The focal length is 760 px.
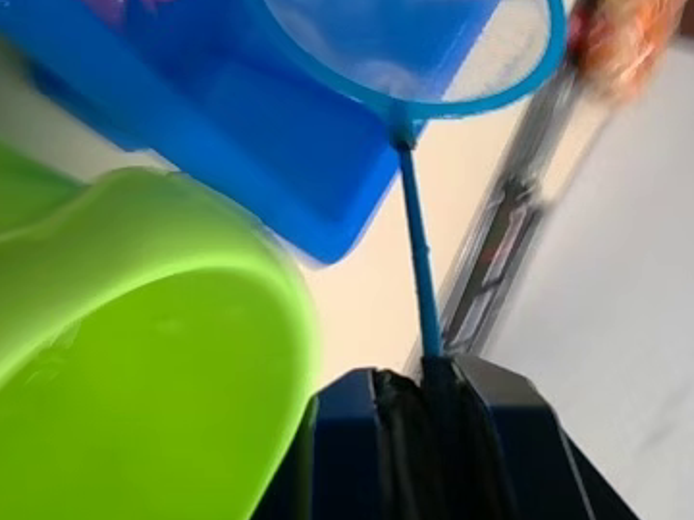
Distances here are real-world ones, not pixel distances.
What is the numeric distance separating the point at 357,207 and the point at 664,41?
0.38 metres

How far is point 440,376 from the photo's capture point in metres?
0.09

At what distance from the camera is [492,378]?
0.08 m

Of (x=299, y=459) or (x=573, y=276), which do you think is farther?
(x=573, y=276)

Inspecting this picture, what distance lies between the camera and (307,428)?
0.07 m

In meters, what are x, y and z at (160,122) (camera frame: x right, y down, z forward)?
(-0.036, -0.027, 0.149)

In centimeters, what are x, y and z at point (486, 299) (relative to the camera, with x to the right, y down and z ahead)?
(9.6, 2.8, 51.6)

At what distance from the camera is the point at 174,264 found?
0.12 metres

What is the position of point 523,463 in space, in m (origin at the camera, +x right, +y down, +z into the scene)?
(0.016, 0.018, 0.065)

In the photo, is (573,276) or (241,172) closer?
(241,172)

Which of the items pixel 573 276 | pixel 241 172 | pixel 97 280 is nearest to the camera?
pixel 97 280

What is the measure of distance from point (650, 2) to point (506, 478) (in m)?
0.46

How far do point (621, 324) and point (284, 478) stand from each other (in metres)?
0.52

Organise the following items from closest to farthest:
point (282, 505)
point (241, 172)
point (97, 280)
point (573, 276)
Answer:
point (282, 505) < point (97, 280) < point (241, 172) < point (573, 276)

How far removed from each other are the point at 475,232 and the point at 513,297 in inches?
4.49

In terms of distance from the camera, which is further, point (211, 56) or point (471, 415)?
point (211, 56)

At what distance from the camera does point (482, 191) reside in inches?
17.73

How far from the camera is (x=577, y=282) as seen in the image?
22.34 inches

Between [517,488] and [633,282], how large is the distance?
0.53 metres

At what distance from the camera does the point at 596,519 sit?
0.06 metres

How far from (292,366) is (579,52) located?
0.38 metres

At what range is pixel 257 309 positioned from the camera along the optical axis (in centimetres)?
15.5

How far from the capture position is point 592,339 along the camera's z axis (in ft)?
1.79
